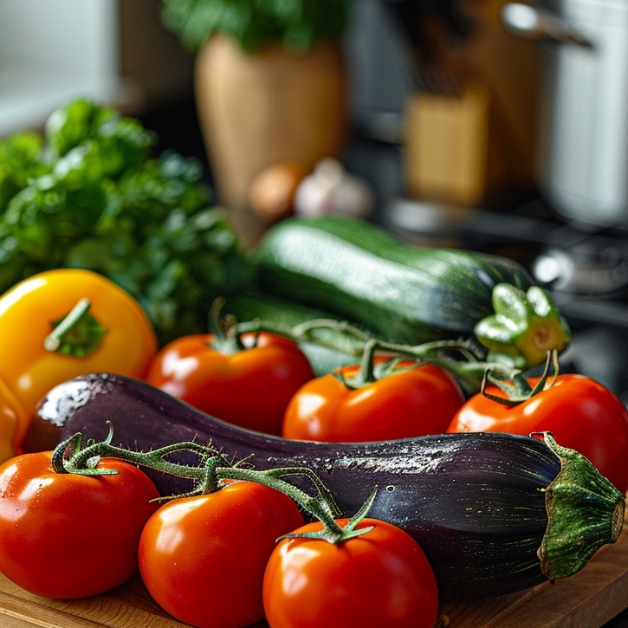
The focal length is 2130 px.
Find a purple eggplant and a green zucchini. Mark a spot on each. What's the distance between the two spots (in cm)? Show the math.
Purple eggplant: pixel (412, 482), depth ≈ 83.1 cm
Green zucchini: pixel (383, 278), depth ≈ 107.2 cm
Difference in the image plane ≈ 9.1 cm
Depth difference = 107.2 - 83.1 = 24.1 cm
Total distance = √(difference in the image plane² + depth difference²) = √(9.1² + 24.1²) = 25.8 cm
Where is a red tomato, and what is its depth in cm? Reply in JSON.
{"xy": [567, 424], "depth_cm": 85.2}
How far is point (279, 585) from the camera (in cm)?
79.0
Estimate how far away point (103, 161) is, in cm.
110.3
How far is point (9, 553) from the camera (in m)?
0.841
